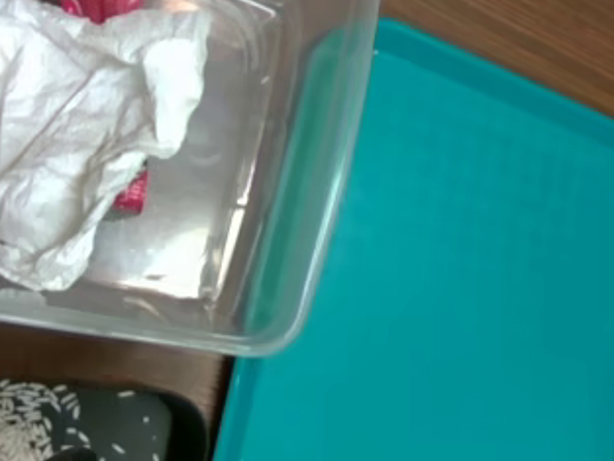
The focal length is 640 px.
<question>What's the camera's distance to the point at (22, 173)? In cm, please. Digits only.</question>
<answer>25.5</answer>
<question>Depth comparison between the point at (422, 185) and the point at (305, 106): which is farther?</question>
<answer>point at (422, 185)</answer>
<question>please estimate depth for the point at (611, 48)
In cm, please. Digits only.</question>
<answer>43.9</answer>
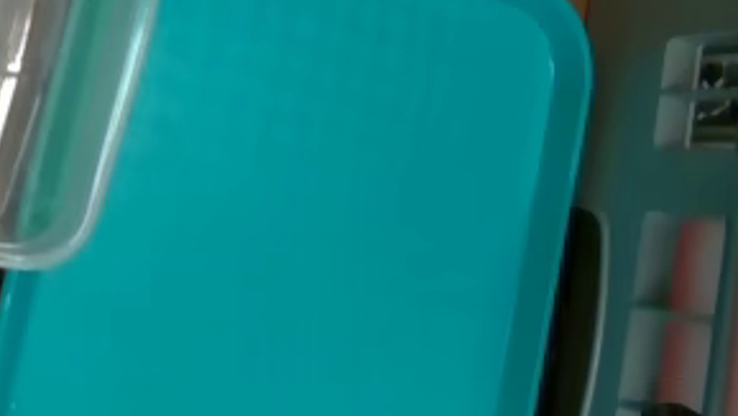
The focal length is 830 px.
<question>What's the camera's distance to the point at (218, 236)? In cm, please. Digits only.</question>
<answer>37.3</answer>
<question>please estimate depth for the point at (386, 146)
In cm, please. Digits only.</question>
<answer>42.8</answer>
